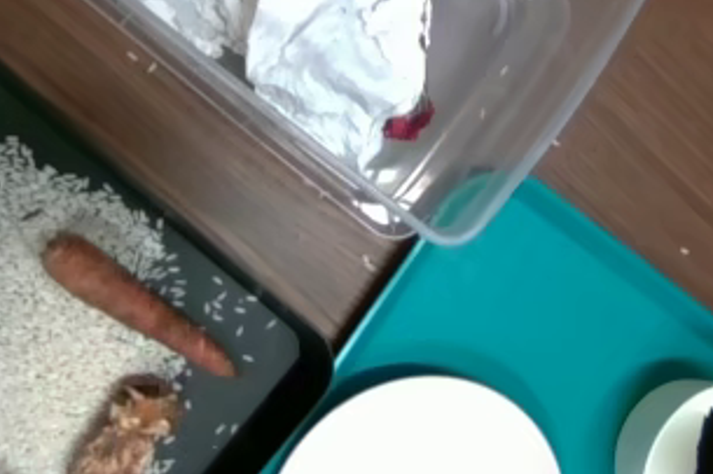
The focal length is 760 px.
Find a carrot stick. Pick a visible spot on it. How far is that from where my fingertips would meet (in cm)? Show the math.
Where the fingertips would meet: at (332, 432), depth: about 9.5 cm
Carrot stick: at (85, 269), depth: about 38.4 cm
Forward = object depth - fingertip depth = 38.4 - 9.5 = 28.9 cm
Right of the fingertips: about -12.8 cm
Down from the fingertips: about 2.0 cm
Total distance = sqrt(forward^2 + right^2 + down^2) = sqrt(28.9^2 + (-12.8)^2 + 2.0^2) = 31.7 cm
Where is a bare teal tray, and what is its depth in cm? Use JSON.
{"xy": [536, 311], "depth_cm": 47.4}
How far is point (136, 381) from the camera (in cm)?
41.0
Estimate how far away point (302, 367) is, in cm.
43.6
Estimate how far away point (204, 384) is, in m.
0.421
